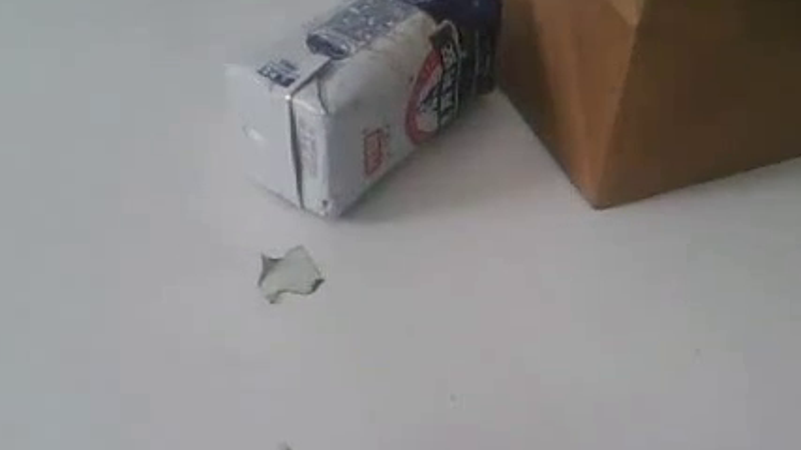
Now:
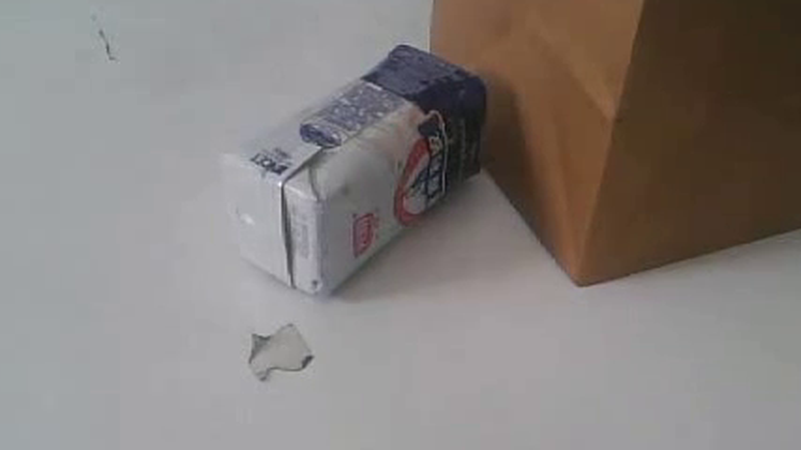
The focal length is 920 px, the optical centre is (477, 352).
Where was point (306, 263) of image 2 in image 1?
[316, 182]
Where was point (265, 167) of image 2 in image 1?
[272, 80]
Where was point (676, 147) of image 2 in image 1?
[701, 60]
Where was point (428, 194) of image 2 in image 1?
[441, 110]
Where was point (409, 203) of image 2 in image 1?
[421, 120]
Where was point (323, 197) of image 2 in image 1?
[332, 111]
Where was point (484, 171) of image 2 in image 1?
[499, 88]
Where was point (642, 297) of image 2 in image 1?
[661, 220]
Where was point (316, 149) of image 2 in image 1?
[324, 60]
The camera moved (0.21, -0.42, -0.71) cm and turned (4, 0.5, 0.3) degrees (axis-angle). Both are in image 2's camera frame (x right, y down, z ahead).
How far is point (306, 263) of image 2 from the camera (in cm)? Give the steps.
Match in image 1: (316, 182)
Lens distortion: small
With the camera's turn undone = (316, 182) rotated by (-4, -0.5, -0.3) degrees = (309, 248)
Disparity in y = 248 - 263 = -15 px
Pixels from centre = 248 - 352 = -104 px
Depth = (focal length * move down - pixels from centre * move ahead) / disparity = (920 * (-0.42) - (-104) * (-0.71)) / (-15) = (-386.4 - 73.84) / (-15) = -460.24 / (-15) = 30.7 cm
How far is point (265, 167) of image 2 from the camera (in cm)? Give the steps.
Match in image 1: (272, 80)
Lens distortion: small
With the camera's turn undone = (272, 80) rotated by (-4, -0.5, -0.3) degrees = (266, 149)
Disparity in y = 149 - 167 = -18 px
Pixels from centre = 149 - 352 = -203 px
Depth = (focal length * move down - pixels from centre * move ahead) / disparity = (920 * (-0.42) - (-203) * (-0.71)) / (-18) = (-386.4 - 144.13) / (-18) = -530.53 / (-18) = 29.5 cm
